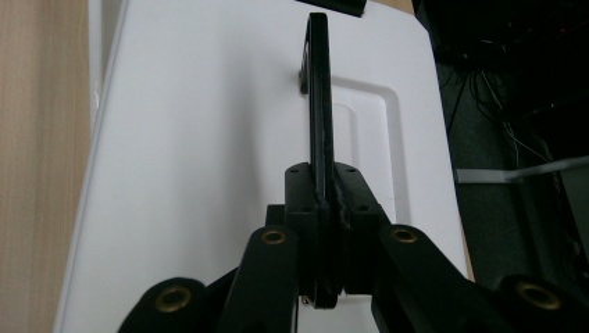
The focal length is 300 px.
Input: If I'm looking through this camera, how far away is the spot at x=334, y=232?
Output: approximately 8.9 cm
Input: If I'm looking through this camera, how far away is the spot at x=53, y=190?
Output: approximately 26.4 cm
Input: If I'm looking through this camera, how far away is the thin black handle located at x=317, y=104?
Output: approximately 11.0 cm
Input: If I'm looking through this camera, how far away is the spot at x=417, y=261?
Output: approximately 6.2 cm
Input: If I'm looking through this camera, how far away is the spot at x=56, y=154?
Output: approximately 27.0 cm
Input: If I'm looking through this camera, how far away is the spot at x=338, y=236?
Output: approximately 8.4 cm
